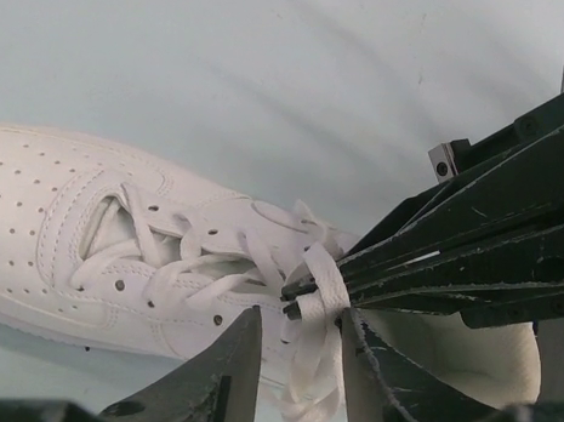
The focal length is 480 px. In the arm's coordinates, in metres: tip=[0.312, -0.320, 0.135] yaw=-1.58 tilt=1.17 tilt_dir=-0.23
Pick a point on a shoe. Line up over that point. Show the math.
Shoe: pixel (73, 238)
Where the gripper would land: (197, 345)
Gap right in the image ~ -0.066 m
Gap up in the image ~ 0.032 m
Image right, in the arm's axes = (cos(yaw), sin(yaw)) = (cos(-1.58), sin(-1.58)) = (-0.009, -1.000)
Image up, in the arm's axes = (-sin(yaw), cos(yaw)) = (1.000, -0.009)
Move = gap right * image right + gap up * image up = -0.066 * (-0.009, -1.000) + 0.032 * (1.000, -0.009) = (0.033, 0.066) m
Target = tip + move = (0.312, -0.320) + (0.033, 0.066) = (0.345, -0.254) m
Length of the move = sqrt(0.033**2 + 0.066**2) = 0.074 m
Lined up to begin with (within 0.02 m)? 0.074 >= 0.02, so no
